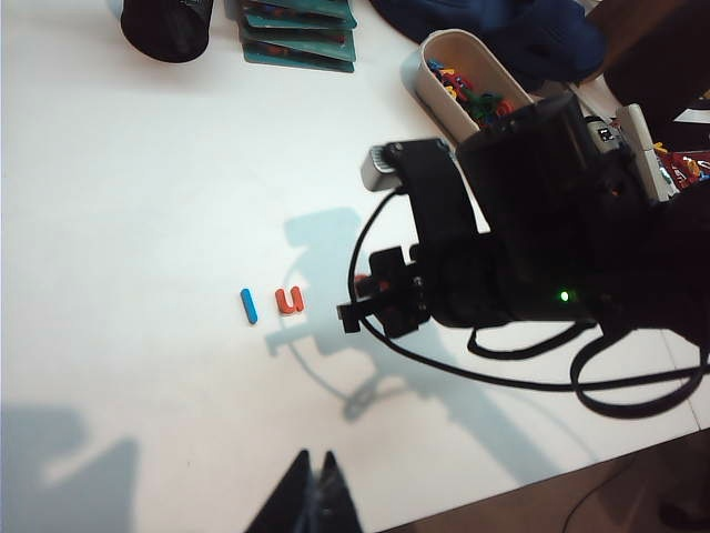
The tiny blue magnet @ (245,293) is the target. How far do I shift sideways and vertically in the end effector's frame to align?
left 9.7 cm, then down 15.3 cm
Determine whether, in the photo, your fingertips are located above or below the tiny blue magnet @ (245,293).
below
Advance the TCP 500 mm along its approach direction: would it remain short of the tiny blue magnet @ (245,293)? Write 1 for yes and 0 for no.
0
